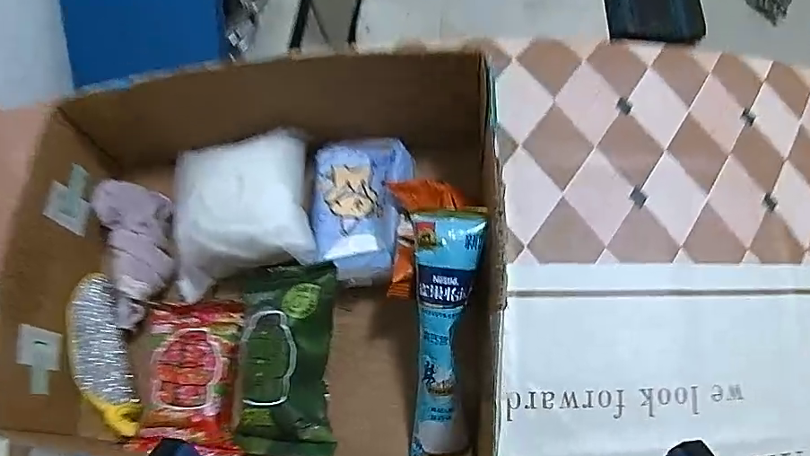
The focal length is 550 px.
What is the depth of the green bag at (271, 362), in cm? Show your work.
Physical span ≈ 5.8 cm
Endpoints: (239, 362), (326, 363)
Span in pixels = √((326 - 239)² + (363 - 362)²) = 87 px
Distance = focal length · physical span / span in pixels = 550 · 5.8 / 87 = 36.7 cm
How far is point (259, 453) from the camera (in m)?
0.35
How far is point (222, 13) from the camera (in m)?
0.82
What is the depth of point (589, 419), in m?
0.37
